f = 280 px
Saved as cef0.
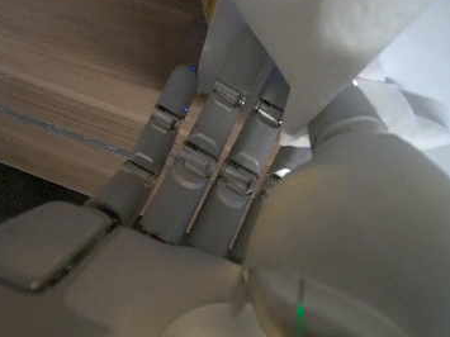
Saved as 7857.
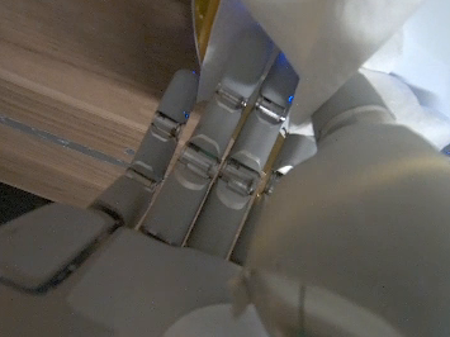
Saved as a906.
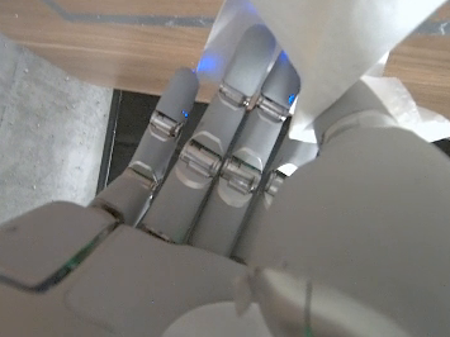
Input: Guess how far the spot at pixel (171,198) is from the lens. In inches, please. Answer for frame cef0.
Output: around 4.0 inches
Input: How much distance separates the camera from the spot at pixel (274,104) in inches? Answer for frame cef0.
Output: around 4.4 inches
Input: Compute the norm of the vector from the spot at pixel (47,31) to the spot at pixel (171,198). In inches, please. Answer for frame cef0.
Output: around 6.1 inches
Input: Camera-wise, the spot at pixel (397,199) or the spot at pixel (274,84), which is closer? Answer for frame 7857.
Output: the spot at pixel (397,199)
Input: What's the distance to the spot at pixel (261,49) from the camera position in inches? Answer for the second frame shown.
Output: around 4.4 inches
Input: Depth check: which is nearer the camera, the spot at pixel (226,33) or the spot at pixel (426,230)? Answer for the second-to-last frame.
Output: the spot at pixel (426,230)
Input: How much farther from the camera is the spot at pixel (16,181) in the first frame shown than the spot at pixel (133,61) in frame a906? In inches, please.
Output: 4.2 inches
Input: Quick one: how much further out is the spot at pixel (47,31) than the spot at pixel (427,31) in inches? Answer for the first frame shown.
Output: around 2.9 inches
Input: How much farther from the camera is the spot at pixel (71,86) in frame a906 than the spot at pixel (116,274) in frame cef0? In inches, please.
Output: 22.6 inches
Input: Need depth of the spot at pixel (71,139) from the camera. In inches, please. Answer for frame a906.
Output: around 26.0 inches
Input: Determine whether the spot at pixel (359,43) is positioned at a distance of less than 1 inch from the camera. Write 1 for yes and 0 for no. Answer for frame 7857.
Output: 0
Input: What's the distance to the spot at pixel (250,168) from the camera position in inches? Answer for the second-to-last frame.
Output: around 4.1 inches
